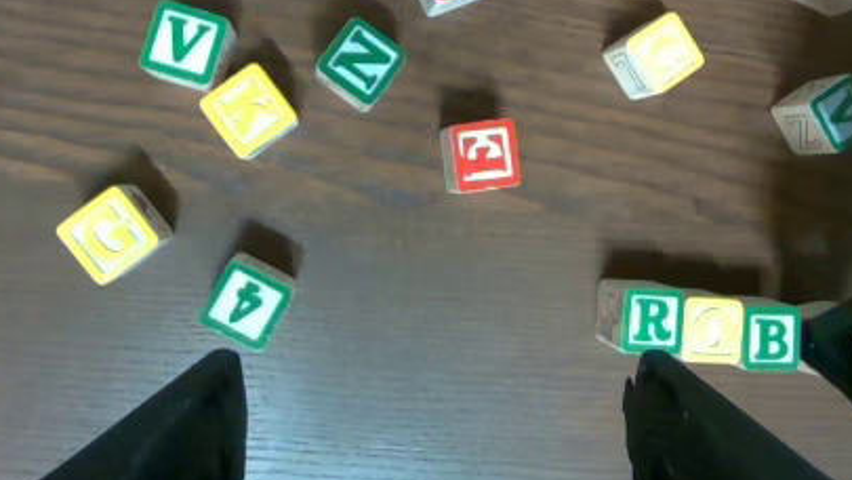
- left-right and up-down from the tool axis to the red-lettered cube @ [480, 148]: right: 0.8 in and down: 2.5 in
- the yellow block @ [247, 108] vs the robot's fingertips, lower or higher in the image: higher
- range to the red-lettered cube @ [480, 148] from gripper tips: 8.4 in
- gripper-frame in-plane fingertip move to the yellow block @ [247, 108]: left: 3.1 in and down: 1.6 in
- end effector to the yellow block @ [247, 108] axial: 7.7 in
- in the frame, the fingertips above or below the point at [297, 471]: above
